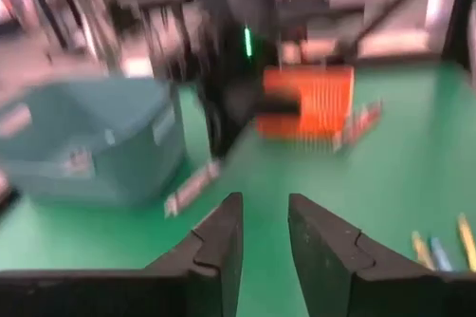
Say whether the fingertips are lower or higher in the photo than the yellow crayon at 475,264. higher
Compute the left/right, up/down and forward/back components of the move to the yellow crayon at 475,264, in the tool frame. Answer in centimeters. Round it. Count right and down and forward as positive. 20, 13, 13
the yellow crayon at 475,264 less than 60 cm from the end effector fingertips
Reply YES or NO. YES
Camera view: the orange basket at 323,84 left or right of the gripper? right
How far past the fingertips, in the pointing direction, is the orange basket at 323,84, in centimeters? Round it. 41
